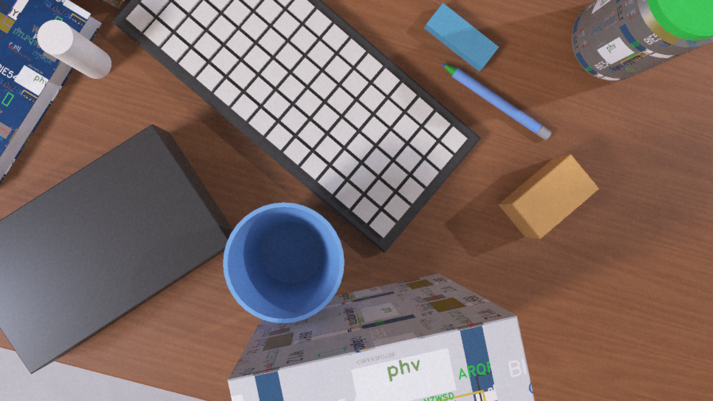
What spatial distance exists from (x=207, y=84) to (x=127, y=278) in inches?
6.68

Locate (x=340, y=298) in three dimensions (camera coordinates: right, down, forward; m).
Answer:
(-0.013, 0.081, 0.509)

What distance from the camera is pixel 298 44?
1.700 ft

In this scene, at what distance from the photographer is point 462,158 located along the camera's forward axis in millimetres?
529

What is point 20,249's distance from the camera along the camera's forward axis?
46.6 centimetres

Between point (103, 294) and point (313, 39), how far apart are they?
10.42 inches

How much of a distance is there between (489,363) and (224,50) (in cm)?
33.8

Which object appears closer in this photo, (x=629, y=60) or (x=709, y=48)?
(x=629, y=60)

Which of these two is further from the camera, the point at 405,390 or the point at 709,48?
the point at 709,48

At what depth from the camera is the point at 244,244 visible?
46.5cm

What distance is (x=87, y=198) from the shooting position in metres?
0.47

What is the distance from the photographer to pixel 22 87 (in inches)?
19.50

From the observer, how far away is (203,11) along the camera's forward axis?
51.4cm

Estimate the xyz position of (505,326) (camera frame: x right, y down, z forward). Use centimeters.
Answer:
(7.8, 6.6, 32.1)

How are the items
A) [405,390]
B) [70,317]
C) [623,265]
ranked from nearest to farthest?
[405,390], [70,317], [623,265]

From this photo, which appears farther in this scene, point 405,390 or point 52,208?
point 52,208

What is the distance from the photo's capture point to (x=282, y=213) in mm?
463

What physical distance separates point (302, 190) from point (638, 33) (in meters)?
0.29

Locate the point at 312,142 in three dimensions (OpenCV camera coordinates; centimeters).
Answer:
(-3.7, -4.9, 51.7)

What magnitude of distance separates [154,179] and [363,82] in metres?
0.19

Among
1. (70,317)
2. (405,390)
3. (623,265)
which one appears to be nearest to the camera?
(405,390)

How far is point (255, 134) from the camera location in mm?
518

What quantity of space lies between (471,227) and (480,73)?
0.446ft
